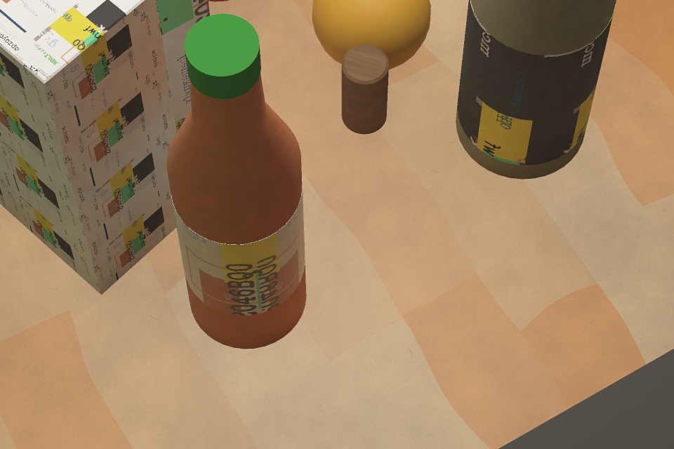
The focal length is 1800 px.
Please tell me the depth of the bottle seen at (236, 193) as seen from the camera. 77.5cm
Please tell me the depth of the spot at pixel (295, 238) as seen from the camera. 83.6cm
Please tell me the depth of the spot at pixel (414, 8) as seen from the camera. 94.5cm
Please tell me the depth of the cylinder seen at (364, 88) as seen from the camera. 92.4cm
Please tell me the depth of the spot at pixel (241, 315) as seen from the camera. 87.2cm
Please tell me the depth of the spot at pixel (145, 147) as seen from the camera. 85.2cm
